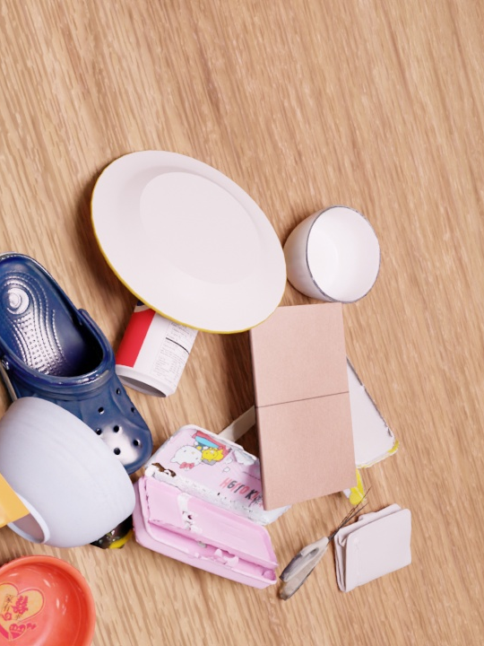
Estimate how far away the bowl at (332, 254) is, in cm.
97.3
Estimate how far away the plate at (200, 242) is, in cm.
85.1
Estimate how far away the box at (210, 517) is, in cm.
85.0
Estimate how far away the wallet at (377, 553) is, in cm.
101.4
